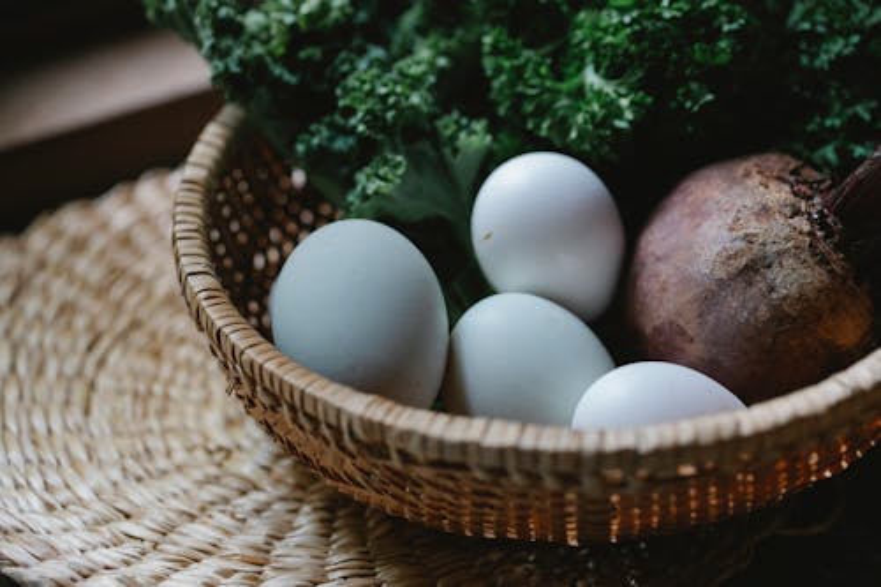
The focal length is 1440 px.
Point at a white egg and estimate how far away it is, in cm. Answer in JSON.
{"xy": [363, 311], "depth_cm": 37.4}
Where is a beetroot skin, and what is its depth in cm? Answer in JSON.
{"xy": [749, 279], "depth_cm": 39.6}
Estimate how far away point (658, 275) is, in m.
0.41
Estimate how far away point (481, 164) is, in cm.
44.3
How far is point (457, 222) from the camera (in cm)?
44.6
